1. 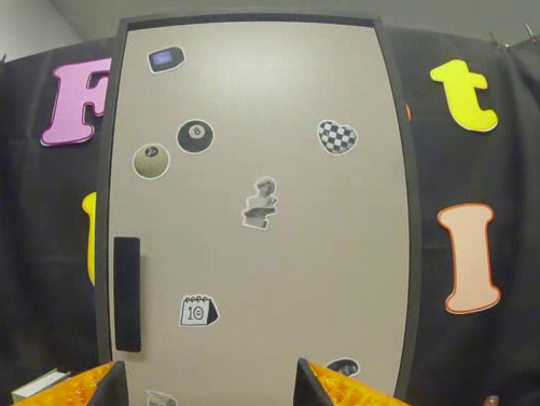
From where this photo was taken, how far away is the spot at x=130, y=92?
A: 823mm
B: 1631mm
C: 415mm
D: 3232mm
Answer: C
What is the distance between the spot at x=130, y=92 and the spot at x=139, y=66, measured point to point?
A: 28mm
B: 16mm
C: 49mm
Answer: C
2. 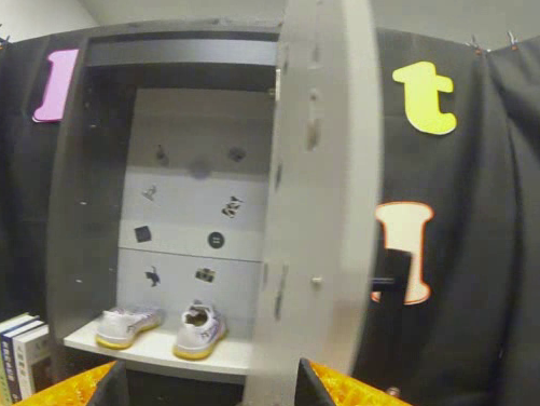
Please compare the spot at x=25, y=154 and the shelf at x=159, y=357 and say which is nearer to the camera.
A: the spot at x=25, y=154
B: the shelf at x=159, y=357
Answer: B
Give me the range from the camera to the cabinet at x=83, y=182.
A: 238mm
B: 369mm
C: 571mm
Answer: C
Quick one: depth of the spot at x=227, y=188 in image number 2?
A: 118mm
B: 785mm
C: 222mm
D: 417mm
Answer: B
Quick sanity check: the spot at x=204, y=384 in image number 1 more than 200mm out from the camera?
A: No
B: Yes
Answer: B
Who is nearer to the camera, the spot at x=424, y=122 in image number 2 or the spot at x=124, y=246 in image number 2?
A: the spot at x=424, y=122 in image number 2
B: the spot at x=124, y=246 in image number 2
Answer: B
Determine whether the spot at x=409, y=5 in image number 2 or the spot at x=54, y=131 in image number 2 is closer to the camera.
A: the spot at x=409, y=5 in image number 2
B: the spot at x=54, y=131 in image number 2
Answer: B
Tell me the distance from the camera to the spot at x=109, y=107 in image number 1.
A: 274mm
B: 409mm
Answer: B
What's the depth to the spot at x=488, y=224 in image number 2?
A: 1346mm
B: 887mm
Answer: B
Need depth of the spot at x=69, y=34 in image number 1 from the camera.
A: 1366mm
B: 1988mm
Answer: B
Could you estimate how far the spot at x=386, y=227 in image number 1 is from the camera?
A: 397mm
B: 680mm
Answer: A
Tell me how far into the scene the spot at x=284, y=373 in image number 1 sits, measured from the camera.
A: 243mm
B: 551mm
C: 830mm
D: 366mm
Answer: D
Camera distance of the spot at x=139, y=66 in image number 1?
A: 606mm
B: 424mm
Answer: B
